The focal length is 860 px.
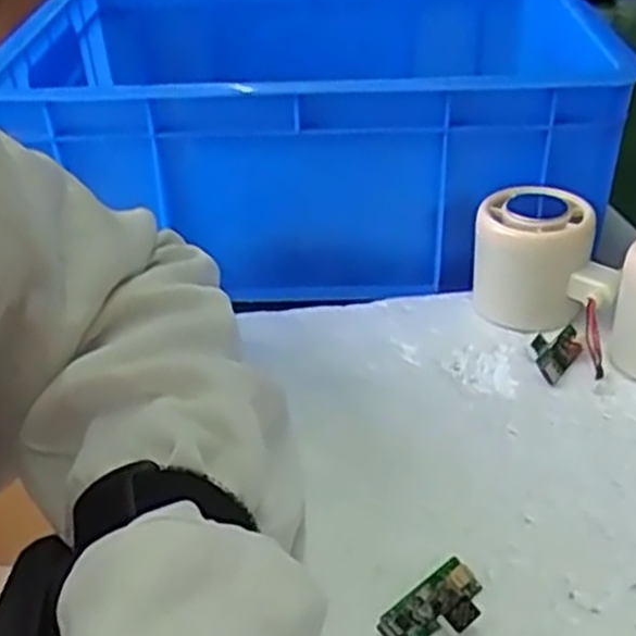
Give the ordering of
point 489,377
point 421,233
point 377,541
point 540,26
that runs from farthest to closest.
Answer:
point 540,26 > point 421,233 > point 489,377 > point 377,541

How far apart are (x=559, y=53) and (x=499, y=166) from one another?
0.114 meters

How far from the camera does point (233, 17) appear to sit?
636 mm

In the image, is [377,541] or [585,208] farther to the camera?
[585,208]

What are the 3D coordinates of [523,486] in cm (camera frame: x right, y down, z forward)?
(8.0, 6.6, 33.4)

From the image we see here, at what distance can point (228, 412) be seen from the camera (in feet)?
0.915

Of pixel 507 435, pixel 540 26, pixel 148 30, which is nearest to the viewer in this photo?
pixel 507 435

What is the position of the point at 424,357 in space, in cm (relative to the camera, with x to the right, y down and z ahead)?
(5.2, 1.9, 41.7)

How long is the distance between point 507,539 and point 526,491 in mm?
29

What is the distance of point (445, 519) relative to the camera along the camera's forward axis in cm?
31.8

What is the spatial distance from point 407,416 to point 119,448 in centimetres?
14.9

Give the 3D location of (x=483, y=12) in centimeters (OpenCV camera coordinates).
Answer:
(10.9, -20.2, 58.3)

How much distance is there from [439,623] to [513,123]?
0.827 feet

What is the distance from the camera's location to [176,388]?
0.945 feet

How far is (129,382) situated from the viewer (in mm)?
294

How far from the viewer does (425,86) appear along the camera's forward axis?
1.372ft

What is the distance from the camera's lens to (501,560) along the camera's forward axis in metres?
0.299

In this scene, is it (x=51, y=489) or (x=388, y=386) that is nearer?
(x=51, y=489)

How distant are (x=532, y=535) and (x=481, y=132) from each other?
208 mm

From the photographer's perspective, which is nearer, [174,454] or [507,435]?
[174,454]

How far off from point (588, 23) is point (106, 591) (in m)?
0.401

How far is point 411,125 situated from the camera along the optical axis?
1.429 feet

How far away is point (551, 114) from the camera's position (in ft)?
1.367
